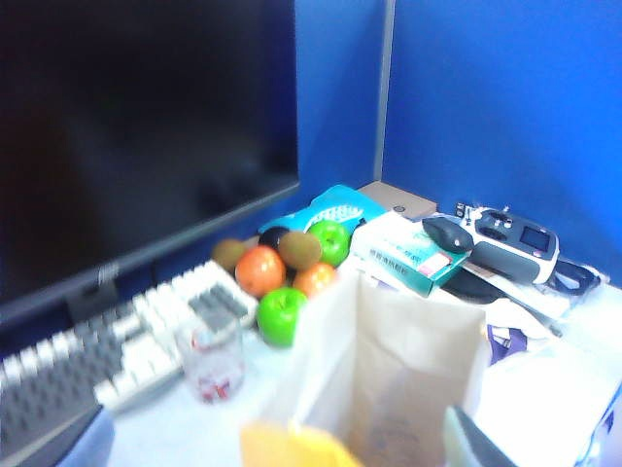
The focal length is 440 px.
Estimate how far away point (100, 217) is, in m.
0.486
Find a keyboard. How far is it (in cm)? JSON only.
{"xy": [120, 354], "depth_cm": 57.8}
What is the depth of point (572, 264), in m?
0.773
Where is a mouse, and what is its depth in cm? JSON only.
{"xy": [445, 233], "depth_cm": 68.0}
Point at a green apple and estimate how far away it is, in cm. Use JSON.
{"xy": [277, 311], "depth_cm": 61.5}
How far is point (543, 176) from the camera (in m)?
0.781
